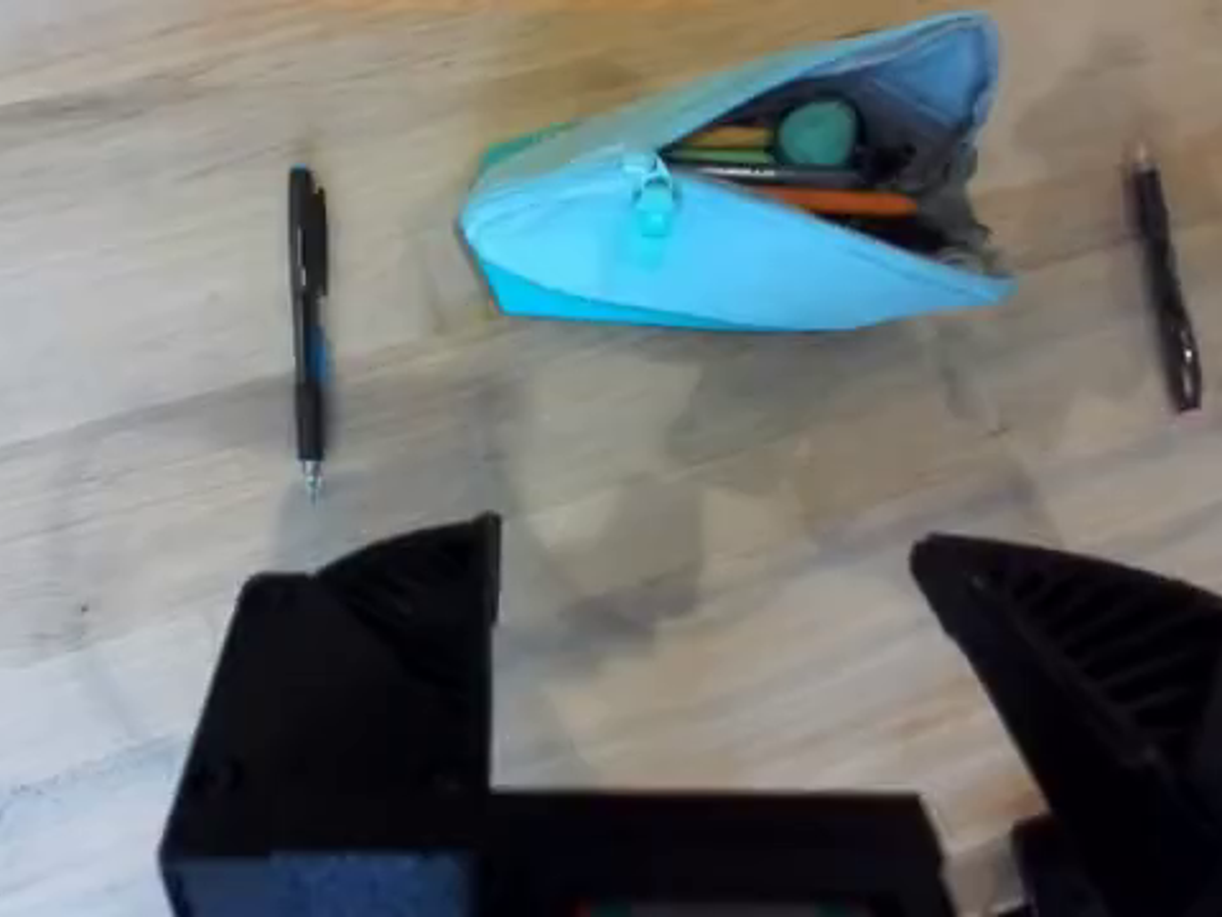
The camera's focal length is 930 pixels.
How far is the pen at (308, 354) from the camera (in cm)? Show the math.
Actual size ≈ 13.9 cm
Edges: (308, 169), (308, 487)
Apparent size = 487 - 169 = 318 px
Depth = focal length × actual size / apparent size = 930 × 13.9 / 318 = 40.7 cm
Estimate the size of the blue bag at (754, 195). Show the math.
Actual size ≈ 23.2 cm
Edges: (469, 244), (974, 158)
Apparent size = √((974 - 469)² + (244 - 158)²) = 512 px
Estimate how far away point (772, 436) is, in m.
0.453
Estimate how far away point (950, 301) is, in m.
0.381
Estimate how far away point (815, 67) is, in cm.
35.1
